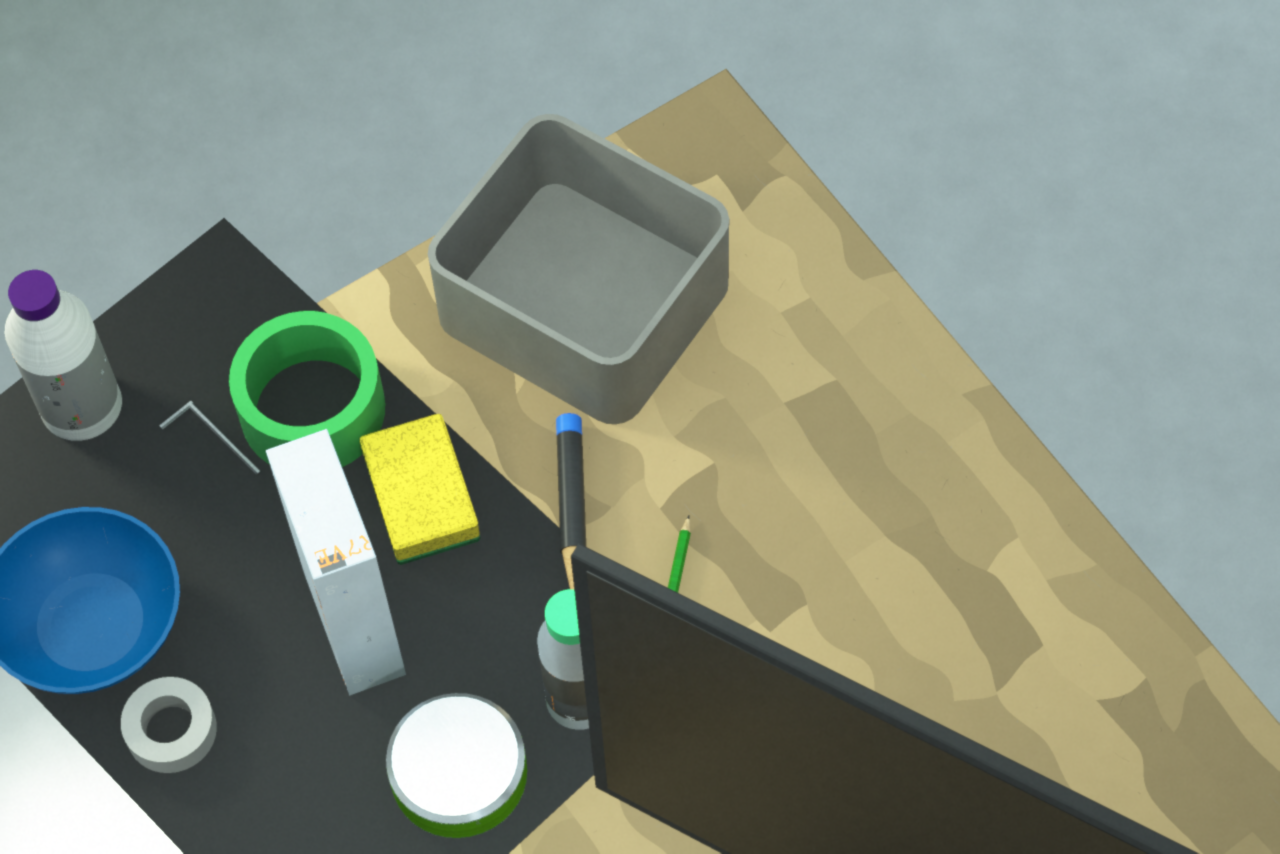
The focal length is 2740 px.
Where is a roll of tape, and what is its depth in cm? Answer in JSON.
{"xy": [157, 701], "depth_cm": 172.3}
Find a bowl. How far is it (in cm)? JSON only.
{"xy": [84, 599], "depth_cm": 176.8}
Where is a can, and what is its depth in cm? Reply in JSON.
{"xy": [457, 765], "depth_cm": 167.6}
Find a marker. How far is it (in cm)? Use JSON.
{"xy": [570, 487], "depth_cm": 178.2}
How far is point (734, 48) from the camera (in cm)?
273.1
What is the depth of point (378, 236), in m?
2.64
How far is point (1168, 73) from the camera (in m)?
2.71
